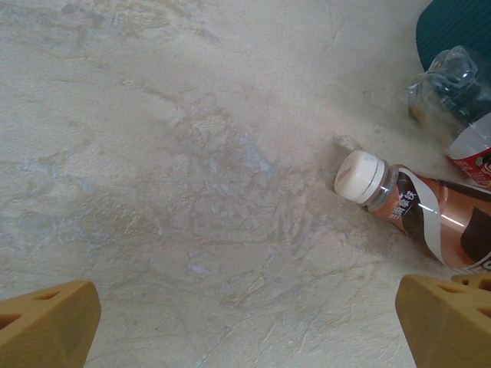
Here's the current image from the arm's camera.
**Question:** Is the bottle seen at column 446, row 215 to your left, gripper-wise?
**Answer:** No.

**Question:** How far in front of the end effector tip, along its axis, is the bottle seen at column 446, row 215?
**Answer:** About 8.0 centimeters.

